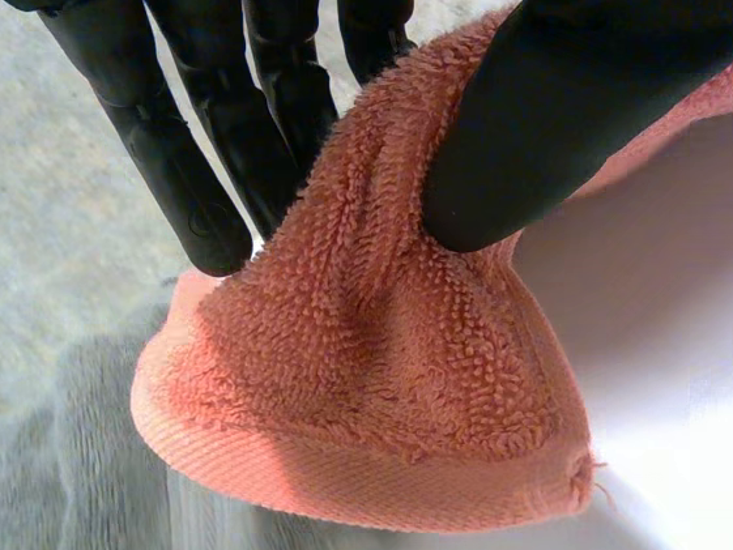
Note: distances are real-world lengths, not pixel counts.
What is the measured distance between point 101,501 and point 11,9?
1.703 feet

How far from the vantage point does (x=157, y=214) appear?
1.997 ft

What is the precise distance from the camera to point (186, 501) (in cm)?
25.2

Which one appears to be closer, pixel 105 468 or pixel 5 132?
pixel 105 468

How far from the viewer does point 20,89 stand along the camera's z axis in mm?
525

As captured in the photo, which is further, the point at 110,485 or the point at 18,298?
the point at 18,298

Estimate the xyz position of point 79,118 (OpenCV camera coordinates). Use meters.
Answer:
(-0.316, -0.173, 0.551)

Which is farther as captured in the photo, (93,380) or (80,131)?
(80,131)

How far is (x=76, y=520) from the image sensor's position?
23.1 centimetres

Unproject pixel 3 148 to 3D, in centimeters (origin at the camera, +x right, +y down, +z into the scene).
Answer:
(-38.8, -13.6, 53.3)

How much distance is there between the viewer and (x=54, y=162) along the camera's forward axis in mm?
554

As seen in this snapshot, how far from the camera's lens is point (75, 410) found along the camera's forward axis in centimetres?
25.5

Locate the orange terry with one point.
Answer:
(383,367)

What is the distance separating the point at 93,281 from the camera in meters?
0.601

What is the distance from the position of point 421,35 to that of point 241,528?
62.8cm

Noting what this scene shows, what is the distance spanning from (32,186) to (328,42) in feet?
1.255

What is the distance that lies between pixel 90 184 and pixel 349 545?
521 millimetres

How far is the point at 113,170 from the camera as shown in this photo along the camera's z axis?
57.8 centimetres
